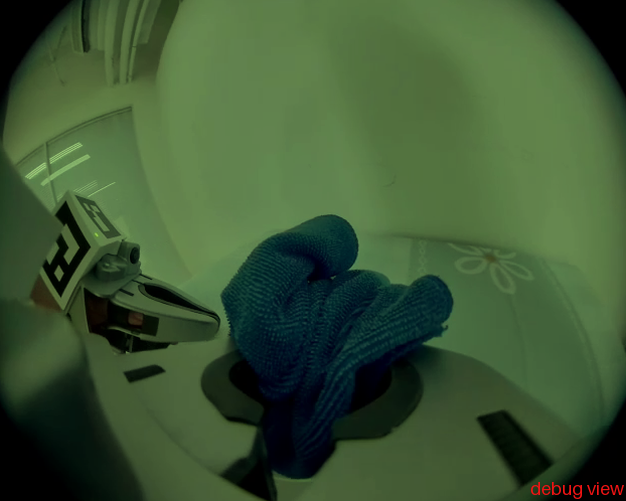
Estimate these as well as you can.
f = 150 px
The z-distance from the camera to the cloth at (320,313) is 69 mm.
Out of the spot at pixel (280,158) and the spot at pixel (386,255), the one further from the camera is the spot at pixel (280,158).
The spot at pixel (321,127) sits 267 mm from the camera.
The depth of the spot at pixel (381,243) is 290 mm.
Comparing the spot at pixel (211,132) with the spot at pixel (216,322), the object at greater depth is the spot at pixel (211,132).
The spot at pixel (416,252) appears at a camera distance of 238 mm.
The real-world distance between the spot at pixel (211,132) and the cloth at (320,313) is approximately 731 mm.
